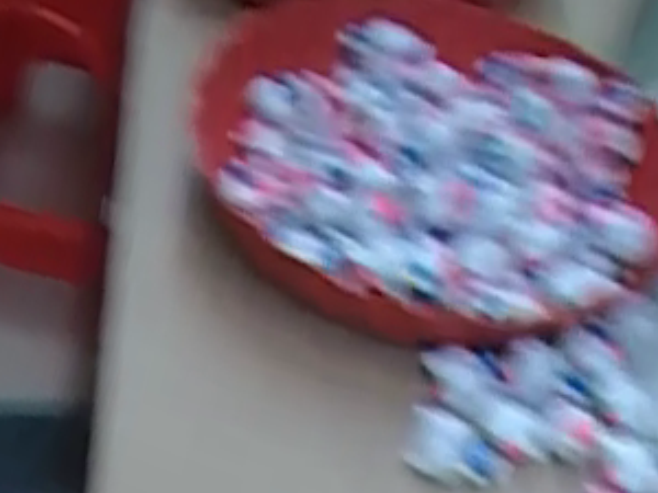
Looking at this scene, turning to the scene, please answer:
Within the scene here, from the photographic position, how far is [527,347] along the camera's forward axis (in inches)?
21.78

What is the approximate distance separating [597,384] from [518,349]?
0.118 feet

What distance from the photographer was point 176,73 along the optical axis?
0.666 metres

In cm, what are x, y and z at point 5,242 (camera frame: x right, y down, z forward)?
(-33.0, -0.5, 130.1)

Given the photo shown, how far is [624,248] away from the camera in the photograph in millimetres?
605

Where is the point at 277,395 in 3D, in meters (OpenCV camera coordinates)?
(-0.023, 0.066, 0.573)

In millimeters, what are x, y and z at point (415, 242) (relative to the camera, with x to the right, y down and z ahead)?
(36, -2, 546)

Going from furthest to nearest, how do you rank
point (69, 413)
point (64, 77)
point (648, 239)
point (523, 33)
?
point (64, 77)
point (69, 413)
point (523, 33)
point (648, 239)

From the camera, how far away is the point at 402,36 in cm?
66.9

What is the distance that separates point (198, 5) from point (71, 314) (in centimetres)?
61.5

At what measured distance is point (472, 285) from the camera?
553mm

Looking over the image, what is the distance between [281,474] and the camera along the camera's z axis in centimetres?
58.0

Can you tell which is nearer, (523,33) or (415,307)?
(415,307)

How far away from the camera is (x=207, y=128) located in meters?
0.671

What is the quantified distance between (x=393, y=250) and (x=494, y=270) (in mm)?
58

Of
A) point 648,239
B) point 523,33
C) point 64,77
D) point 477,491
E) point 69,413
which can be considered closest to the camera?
point 477,491

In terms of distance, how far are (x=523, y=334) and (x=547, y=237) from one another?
0.058 meters

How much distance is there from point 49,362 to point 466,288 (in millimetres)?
843

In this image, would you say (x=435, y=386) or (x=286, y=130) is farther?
(x=286, y=130)

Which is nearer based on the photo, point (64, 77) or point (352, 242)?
point (352, 242)

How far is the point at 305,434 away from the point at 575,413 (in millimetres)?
115

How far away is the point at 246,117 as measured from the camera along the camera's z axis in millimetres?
651

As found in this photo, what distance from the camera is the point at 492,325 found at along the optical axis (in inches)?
21.44
